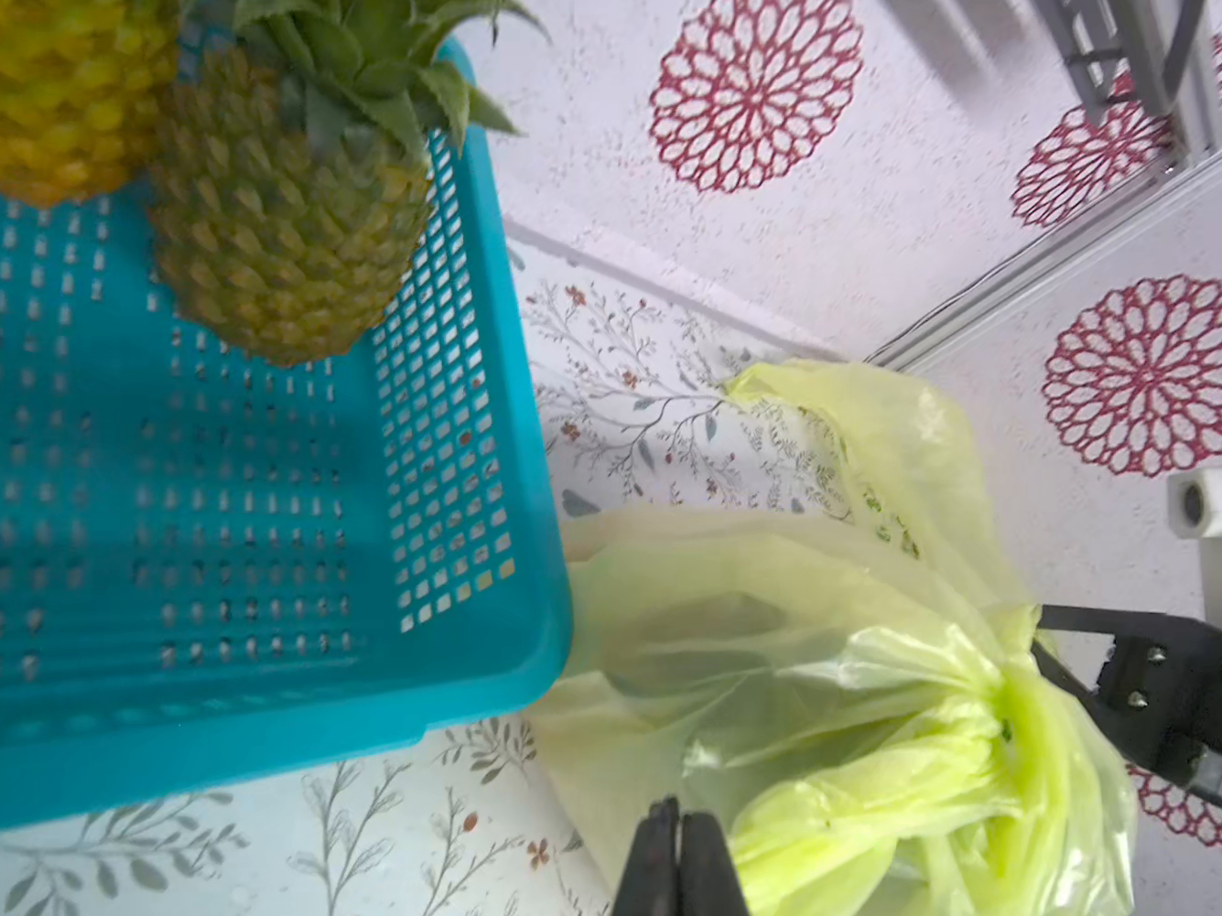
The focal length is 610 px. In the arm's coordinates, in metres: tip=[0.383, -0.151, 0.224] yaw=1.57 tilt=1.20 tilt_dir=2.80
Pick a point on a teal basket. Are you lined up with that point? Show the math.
Teal basket: at (207, 566)
Spot straight below the gripper: (313, 909)
Error right in the picture ≈ -0.076 m
Error up in the picture ≈ 0.110 m
Picture right, in the arm's axes = (cos(yaw), sin(yaw)) = (cos(1.57), sin(1.57)) = (0.001, 1.000)
Picture up, in the arm's axes = (-sin(yaw), cos(yaw)) = (-1.000, 0.001)
Move = error right × picture right + error up × picture up = -0.076 × (0.001, 1.000) + 0.110 × (-1.000, 0.001) = (-0.110, -0.076) m
Target = tip + move = (0.383, -0.151) + (-0.110, -0.076) = (0.273, -0.227) m
Length of the move = √((-0.110)² + (-0.076)²) = 0.134 m
Lined up (within 0.02 m)? 0.134 ≥ 0.02, so no
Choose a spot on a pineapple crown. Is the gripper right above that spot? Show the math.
Pineapple crown: at (347, 21)
Spot straight below the gripper: (313, 909)
Error right in the picture ≈ -0.100 m (as if seen from straight overhead; perspective puts the point's pixel right of the landing spot)
Error up in the picture ≈ 0.214 m
Picture right, in the arm's axes = (cos(yaw), sin(yaw)) = (cos(1.57), sin(1.57)) = (0.001, 1.000)
Picture up, in the arm's axes = (-sin(yaw), cos(yaw)) = (-1.000, 0.001)
Move = error right × picture right + error up × picture up = -0.100 × (0.001, 1.000) + 0.214 × (-1.000, 0.001) = (-0.214, -0.100) m
Target = tip + move = (0.383, -0.151) + (-0.214, -0.100) = (0.169, -0.251) m
Length of the move = √((-0.214)² + (-0.100)²) = 0.236 m
Lined up (within 0.02 m)? 0.236 ≥ 0.02, so no
